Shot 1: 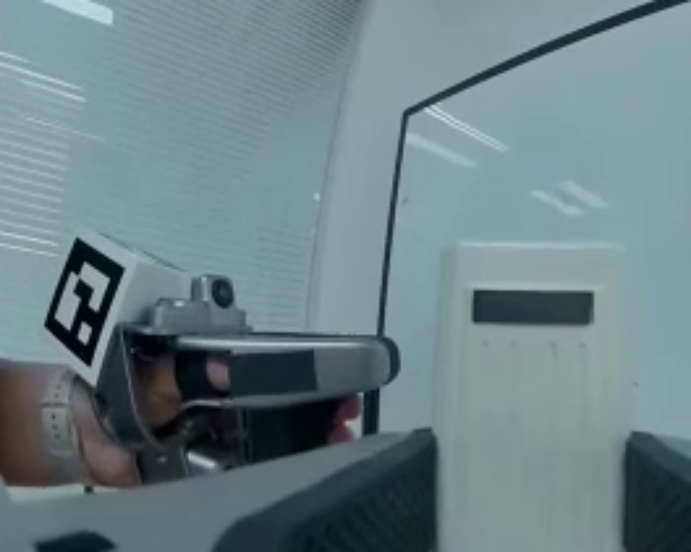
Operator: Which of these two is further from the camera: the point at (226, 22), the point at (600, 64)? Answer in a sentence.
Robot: The point at (226, 22) is farther.
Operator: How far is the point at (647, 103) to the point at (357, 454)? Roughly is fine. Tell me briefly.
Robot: About 52cm apart.
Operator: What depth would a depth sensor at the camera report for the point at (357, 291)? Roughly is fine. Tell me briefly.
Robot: Roughly 122cm from the viewpoint.
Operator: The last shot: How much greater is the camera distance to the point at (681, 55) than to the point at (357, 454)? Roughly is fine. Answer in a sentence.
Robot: It's 23cm farther away.
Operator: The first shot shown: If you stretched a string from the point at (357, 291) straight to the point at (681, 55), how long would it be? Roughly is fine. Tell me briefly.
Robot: Around 102cm.
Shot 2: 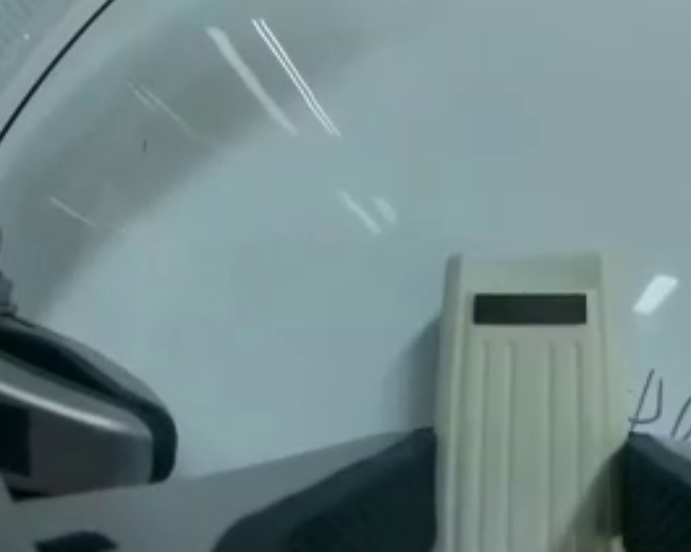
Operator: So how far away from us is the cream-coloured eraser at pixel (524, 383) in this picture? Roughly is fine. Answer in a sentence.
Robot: The camera is 9cm from the cream-coloured eraser at pixel (524, 383).
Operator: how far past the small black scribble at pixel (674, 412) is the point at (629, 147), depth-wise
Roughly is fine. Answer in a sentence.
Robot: That's about 4cm.
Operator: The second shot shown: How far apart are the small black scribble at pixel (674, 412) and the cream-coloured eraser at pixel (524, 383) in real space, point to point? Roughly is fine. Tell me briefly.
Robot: Somewhere around 7cm.
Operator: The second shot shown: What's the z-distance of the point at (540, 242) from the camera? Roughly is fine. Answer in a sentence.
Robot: The camera is 15cm from the point at (540, 242).
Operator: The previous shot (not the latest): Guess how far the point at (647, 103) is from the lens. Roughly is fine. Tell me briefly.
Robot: 36cm, roughly.
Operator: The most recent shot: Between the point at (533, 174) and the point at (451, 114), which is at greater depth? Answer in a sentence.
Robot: My answer is the point at (451, 114).
